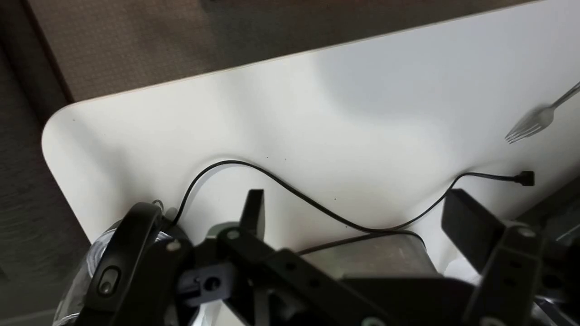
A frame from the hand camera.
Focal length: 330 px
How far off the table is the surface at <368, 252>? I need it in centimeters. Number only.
5.3
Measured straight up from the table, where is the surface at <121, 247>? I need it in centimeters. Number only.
16.4
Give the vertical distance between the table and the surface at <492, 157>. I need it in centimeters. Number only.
0.0
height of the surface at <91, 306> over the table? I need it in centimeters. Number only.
21.8
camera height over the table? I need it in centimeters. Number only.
48.8
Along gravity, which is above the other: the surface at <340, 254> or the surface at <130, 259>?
surface at <130, 259>
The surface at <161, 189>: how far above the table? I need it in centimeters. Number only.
0.0
